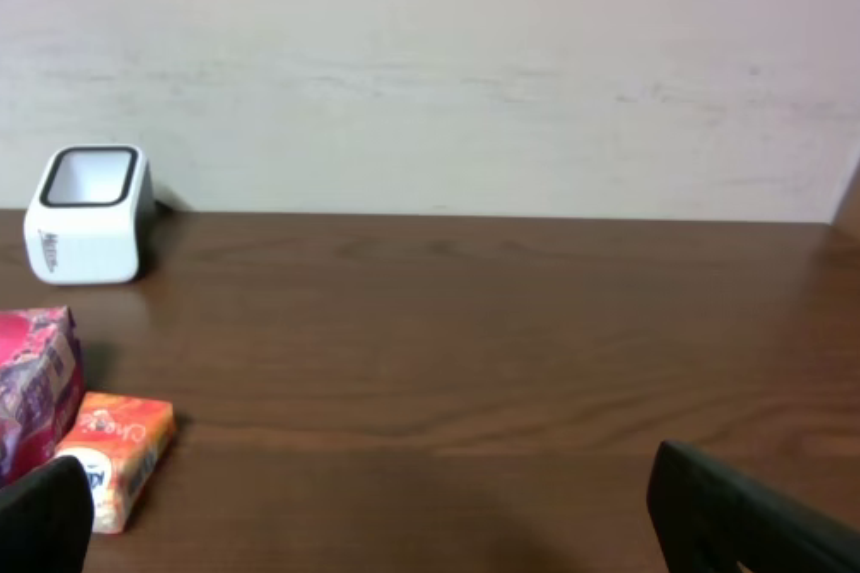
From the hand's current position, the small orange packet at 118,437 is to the left.
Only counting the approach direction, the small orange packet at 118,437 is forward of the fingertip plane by 15.1 cm.
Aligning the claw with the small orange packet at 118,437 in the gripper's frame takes 12.1 cm to the left and 10.7 cm down.
